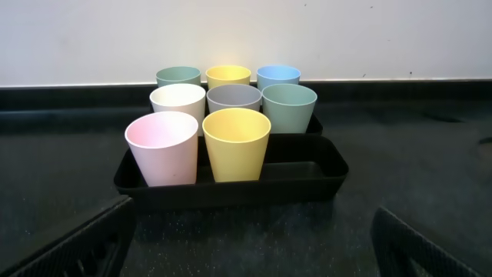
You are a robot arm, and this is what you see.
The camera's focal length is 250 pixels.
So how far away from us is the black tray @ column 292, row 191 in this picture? Around 28.6 cm.
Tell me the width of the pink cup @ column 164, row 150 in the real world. About 6.8 cm across.
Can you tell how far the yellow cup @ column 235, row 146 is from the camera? About 25.2 cm.
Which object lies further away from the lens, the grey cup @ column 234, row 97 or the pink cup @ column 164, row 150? The grey cup lies farther out.
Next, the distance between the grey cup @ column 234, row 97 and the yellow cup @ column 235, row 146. Close to 15.2 cm.
